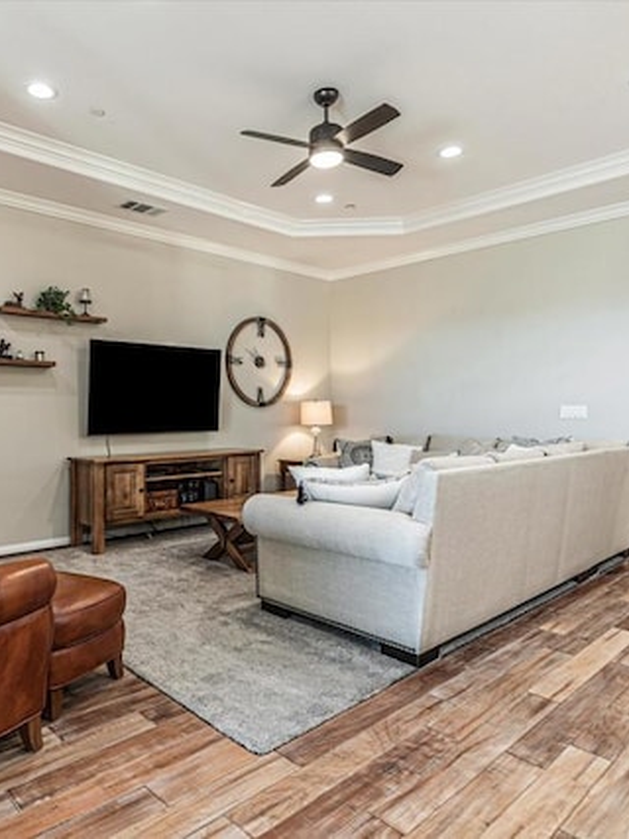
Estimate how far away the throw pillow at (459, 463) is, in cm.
279.1
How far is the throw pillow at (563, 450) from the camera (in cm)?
375.0
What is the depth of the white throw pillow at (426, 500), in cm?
259.6
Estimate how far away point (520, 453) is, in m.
3.54
